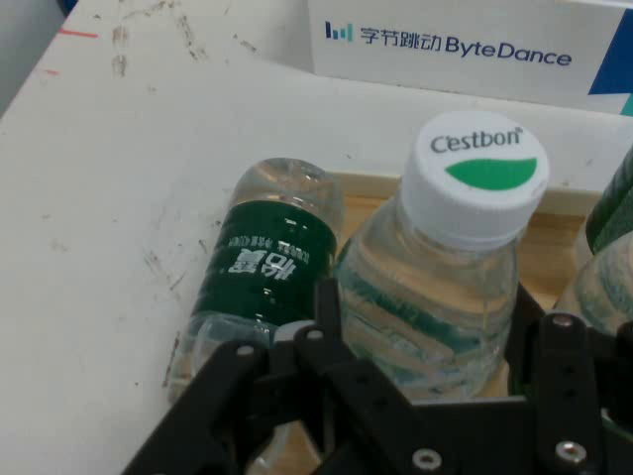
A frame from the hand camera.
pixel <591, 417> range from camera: 105 millimeters.
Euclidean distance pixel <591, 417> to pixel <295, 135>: 309 millimeters.
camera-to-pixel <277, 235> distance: 280 millimeters.
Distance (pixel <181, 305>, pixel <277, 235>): 87 millimeters.
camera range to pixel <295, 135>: 391 millimeters.
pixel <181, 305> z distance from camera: 333 millimeters.
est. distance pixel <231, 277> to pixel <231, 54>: 224 millimeters.
